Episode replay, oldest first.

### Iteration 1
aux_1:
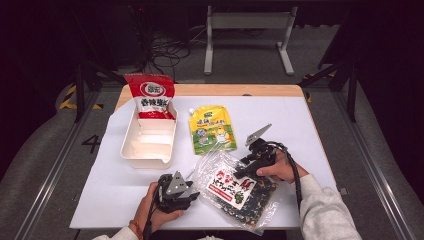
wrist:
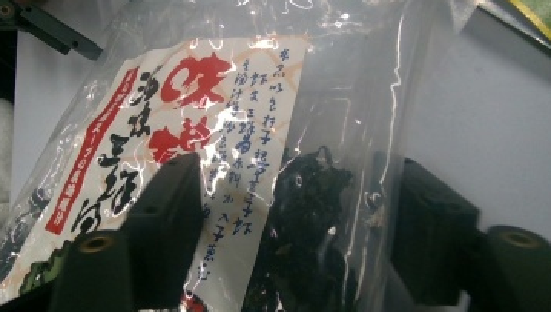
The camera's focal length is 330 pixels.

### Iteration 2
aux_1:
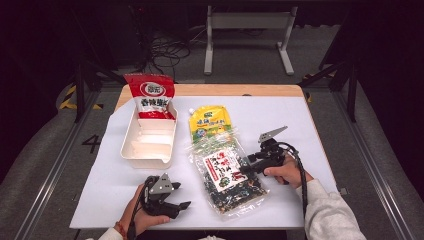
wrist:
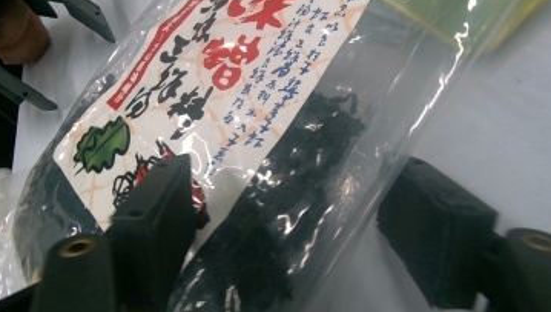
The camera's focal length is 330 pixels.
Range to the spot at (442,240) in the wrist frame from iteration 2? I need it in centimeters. 6.7
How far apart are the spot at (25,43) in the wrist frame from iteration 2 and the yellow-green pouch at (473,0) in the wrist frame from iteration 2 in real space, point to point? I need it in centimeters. 32.7
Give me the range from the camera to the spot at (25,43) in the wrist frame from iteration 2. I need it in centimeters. 27.4
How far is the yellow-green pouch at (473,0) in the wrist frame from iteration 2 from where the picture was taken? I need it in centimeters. 11.1
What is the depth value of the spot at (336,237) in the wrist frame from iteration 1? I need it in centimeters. 8.4
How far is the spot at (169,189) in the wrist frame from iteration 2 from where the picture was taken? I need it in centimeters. 7.8
